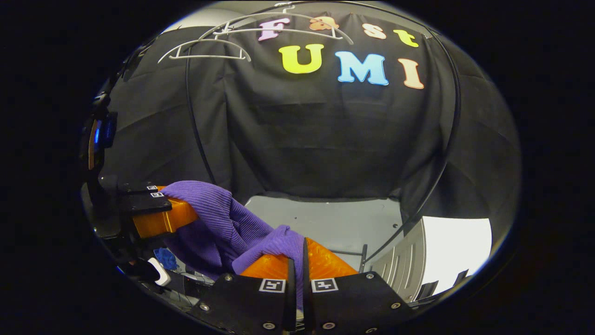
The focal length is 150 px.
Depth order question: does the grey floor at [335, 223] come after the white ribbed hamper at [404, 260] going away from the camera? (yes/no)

Yes

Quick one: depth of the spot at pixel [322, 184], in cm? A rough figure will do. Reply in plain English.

I'd say 117 cm.

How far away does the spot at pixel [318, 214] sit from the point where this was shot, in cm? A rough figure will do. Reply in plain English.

114 cm, roughly.

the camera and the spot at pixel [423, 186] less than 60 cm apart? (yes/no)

No

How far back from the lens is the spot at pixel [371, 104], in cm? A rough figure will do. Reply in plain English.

77 cm.

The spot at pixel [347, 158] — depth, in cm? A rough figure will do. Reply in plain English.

About 100 cm.

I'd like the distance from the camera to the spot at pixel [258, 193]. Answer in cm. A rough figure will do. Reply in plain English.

Close to 137 cm.

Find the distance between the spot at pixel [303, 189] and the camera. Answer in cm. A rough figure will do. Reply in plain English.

Approximately 124 cm.

